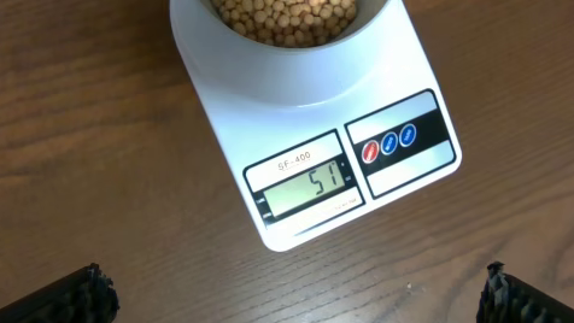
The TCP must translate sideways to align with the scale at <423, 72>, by 8.6cm to the right.
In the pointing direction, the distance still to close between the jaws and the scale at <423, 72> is 19.5cm.
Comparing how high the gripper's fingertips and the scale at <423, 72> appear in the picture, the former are lower.
